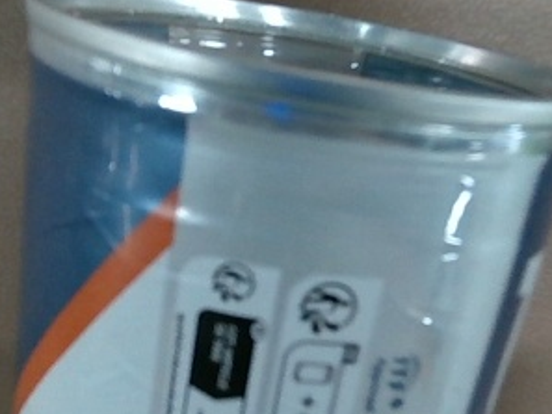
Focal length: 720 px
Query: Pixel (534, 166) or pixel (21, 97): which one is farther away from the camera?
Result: pixel (21, 97)
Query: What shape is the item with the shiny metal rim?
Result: It is a cylinder with a round top.
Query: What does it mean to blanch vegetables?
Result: Boiling them briefly, then cooling them in ice water.
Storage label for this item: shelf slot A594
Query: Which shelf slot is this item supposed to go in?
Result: It should go in shelf slot A594.
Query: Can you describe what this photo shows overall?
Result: The photo is a blurry close-up of a shiny container against a plain brown surface. Its wrapping is blue, orange and pale grey, with small printed symbols near the bottom of the view.
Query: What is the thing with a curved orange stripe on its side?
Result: It is a can with a printed label.
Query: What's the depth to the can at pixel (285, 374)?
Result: ~3.4 inches
